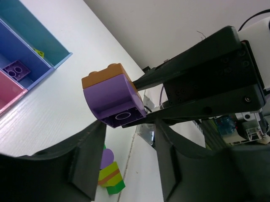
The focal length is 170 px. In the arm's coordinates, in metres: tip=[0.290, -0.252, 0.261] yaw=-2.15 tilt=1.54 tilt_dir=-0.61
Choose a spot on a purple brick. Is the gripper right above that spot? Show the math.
Purple brick: at (16, 69)
Spot straight below the gripper: (128, 121)
Gap right in the image ≈ -0.095 m
Gap up in the image ≈ 0.172 m
Image right, in the arm's axes = (cos(yaw), sin(yaw)) = (cos(-2.15), sin(-2.15)) = (-0.547, -0.837)
Image up, in the arm's axes = (-sin(yaw), cos(yaw)) = (0.837, -0.547)
Move = gap right × image right + gap up × image up = -0.095 × (-0.547, -0.837) + 0.172 × (0.837, -0.547) = (0.196, -0.015) m
New position = tip + move = (0.290, -0.252) + (0.196, -0.015) = (0.486, -0.267) m
Distance to move = √(0.196² + (-0.015)²) = 0.197 m
Lined up (within 0.02 m)? 0.197 ≥ 0.02, so no
